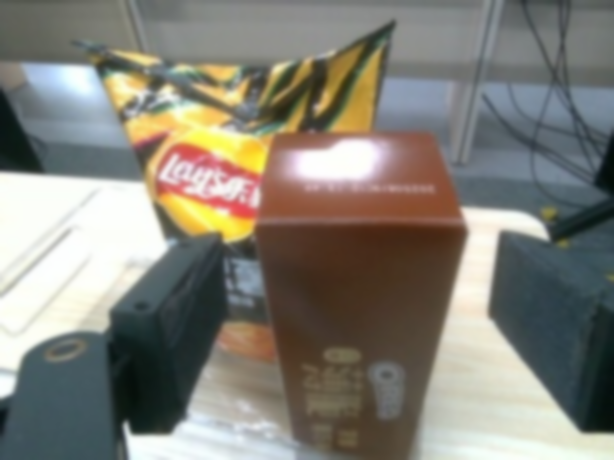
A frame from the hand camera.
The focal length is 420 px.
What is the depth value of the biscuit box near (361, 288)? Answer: 11.3 cm
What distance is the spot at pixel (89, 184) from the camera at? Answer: 46.9 cm
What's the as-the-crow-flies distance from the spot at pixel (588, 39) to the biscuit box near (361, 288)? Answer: 145.4 cm
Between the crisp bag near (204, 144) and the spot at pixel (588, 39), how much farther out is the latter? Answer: 98.4 cm
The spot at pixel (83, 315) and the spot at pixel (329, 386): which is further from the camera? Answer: the spot at pixel (83, 315)
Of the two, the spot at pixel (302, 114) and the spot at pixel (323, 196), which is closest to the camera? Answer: the spot at pixel (323, 196)
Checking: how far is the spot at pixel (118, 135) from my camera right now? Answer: 186.8 cm
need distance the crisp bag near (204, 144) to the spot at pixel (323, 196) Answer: 10.7 cm
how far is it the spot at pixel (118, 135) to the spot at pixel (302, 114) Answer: 190.4 cm
